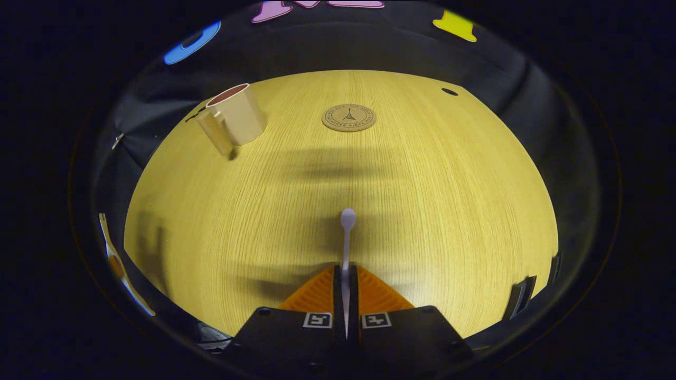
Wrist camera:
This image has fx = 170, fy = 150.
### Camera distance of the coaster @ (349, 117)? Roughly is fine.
The z-distance from the camera to the coaster @ (349, 117) is 10 inches.

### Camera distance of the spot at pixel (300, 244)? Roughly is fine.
The z-distance from the camera to the spot at pixel (300, 244) is 6 inches.

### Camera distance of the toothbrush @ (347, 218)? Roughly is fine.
The z-distance from the camera to the toothbrush @ (347, 218) is 7 inches.

